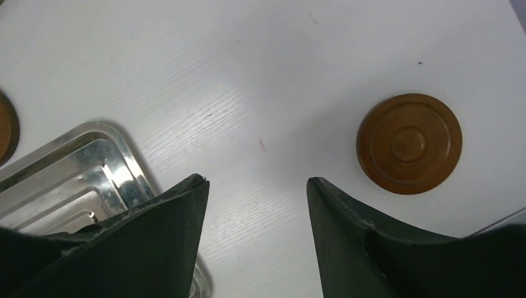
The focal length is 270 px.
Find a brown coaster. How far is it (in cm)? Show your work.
Pixel: (410, 135)
Opposite edges: (356, 144), (461, 144)
Apparent size = 461 - 356 = 105 px
Actual size: about 11.2 cm
Distance from the camera = focal length * actual size / apparent size = 270 * 11.2 / 105 = 28.8 cm
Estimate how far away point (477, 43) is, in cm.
28.3
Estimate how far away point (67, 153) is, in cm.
30.8
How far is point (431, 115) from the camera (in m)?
0.282
